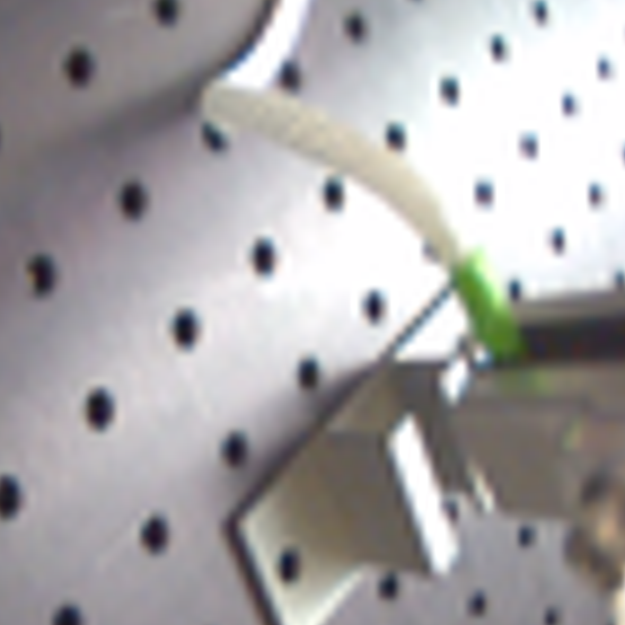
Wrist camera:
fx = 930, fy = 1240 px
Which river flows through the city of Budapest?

The Danube flows through Budapest.

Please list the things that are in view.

In view are a perforated grey surface, a cream-coloured curved strip or tube, a bright green band, and some angular metallic parts.

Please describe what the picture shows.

The picture is a blurry close-up of a cream-coloured curved strip or tube with a bright green section at its lower end, beside angular metallic parts and in front of a pale grey surface dotted with dark holes.

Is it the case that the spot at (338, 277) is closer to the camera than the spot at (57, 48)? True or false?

false

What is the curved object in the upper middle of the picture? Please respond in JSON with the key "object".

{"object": "cream-coloured curved strip or tube"}

